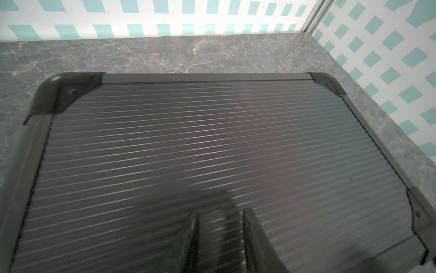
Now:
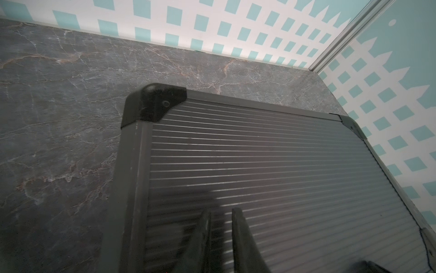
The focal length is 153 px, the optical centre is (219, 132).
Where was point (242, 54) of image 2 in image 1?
[217, 30]
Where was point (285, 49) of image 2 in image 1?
[266, 13]
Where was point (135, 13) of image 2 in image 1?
[88, 10]
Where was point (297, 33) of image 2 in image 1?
out of view
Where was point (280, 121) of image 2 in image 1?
[225, 90]
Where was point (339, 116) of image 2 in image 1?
[311, 74]
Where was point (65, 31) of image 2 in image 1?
[20, 43]
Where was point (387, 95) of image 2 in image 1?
[394, 41]
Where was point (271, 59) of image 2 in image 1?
[253, 29]
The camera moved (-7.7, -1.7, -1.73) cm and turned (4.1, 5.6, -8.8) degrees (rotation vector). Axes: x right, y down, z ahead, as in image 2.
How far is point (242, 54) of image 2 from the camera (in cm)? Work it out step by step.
Same point in image 1: (217, 30)
Lens distortion: small, but non-square pixels can throw off triangulation
Estimated depth ≈ 44.9 cm
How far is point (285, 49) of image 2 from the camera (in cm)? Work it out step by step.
Same point in image 1: (266, 13)
Lens distortion: small, but non-square pixels can throw off triangulation
Estimated depth ≈ 48.8 cm
